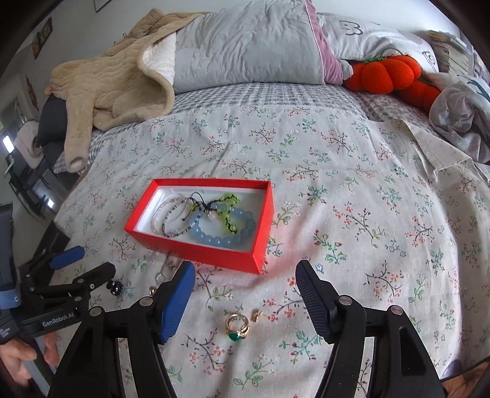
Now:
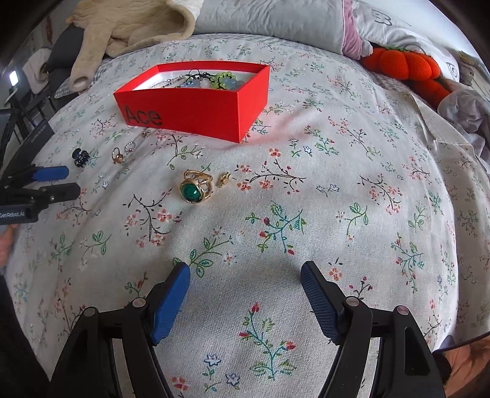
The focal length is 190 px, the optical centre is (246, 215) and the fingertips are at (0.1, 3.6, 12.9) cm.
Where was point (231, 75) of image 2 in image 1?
[235, 200]
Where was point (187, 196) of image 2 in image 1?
[232, 338]
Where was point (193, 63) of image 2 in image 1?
[193, 180]
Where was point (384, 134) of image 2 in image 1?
[387, 201]
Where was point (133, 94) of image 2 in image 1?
[146, 237]
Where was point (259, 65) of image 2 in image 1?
[261, 181]
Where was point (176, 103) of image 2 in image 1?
[194, 251]
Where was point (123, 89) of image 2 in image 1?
[132, 225]
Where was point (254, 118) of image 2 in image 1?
[266, 238]
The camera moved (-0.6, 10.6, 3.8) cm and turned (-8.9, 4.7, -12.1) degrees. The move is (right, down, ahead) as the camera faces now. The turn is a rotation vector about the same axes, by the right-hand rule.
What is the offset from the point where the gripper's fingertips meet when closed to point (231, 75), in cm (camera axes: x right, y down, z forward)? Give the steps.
Match in image 1: (235, 200)
Lens distortion: too large to triangulate
Depth by eye ≈ 17.4 cm
Right of the camera ≈ -1.7 cm
Down from the camera ≈ -16.2 cm
From the fingertips = (right, down, depth) − fingertips = (-1.7, -16.2, 17.4) − (0.1, 3.6, 12.9) = (-1.8, -19.8, 4.5) cm
Would the fingertips close on that exact spot? no
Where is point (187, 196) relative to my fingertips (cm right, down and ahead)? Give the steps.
Match in image 1: (232, 338)
Lens distortion: too large to triangulate
Depth by eye ≈ 13.7 cm
Right of the camera = (x − centre x) × depth ÷ focal length = (187 − 246) × 13.7 ÷ 190 = -4.3 cm
Down from the camera = (y − centre y) × depth ÷ focal length = (196 − 215) × 13.7 ÷ 190 = -1.4 cm
From the fingertips = (right, down, depth) − fingertips = (-4.3, -1.4, 13.7) − (0.1, 3.6, 12.9) = (-4.4, -5.0, 0.8) cm
Would the fingertips close on that exact spot? no
